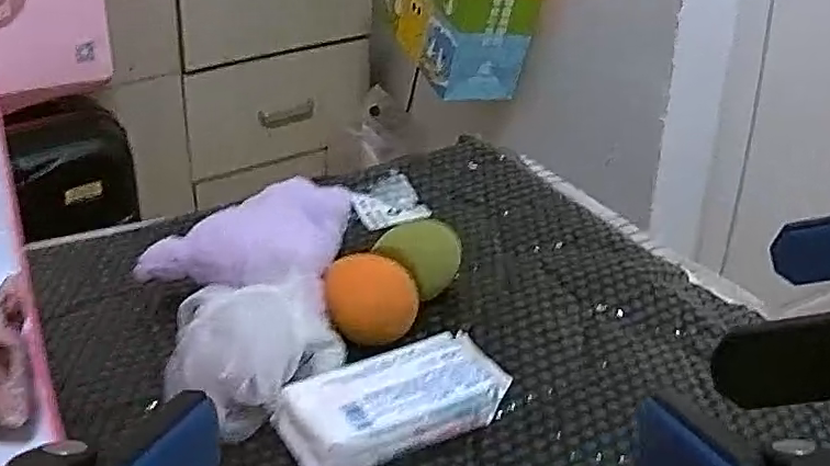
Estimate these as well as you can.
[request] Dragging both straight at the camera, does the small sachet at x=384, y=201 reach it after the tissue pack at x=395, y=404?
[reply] yes
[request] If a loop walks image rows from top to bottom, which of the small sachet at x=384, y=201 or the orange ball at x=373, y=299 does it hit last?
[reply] the orange ball
